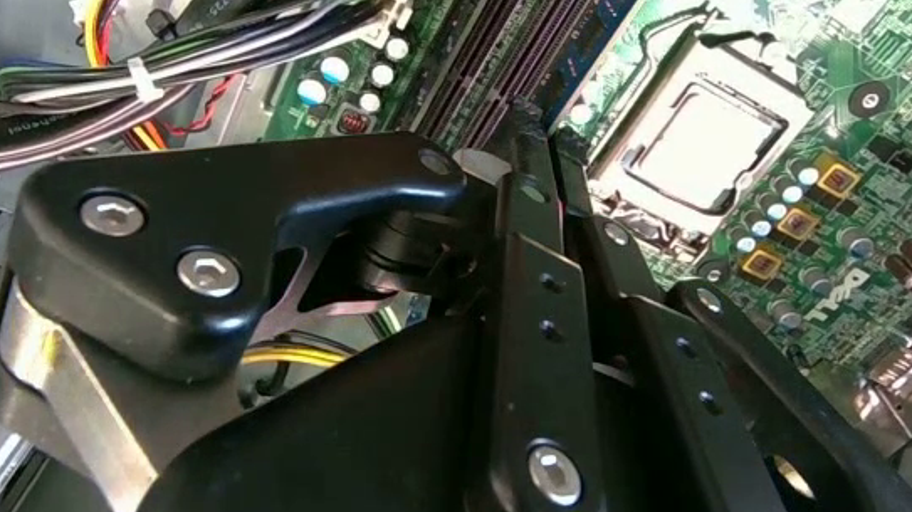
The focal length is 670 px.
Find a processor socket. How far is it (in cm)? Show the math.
Location: (714, 116)
Opposite edges: (645, 210), (758, 62)
Size in pixels = √((758 - 645)² + (210 - 62)²) = 186 px
Physical size ≈ 5.5 cm
Depth = focal length × physical size / size in pixels = 670 × 5.5 / 186 = 19.8 cm
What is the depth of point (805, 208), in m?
0.21
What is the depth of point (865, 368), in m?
0.25
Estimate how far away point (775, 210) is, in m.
0.21
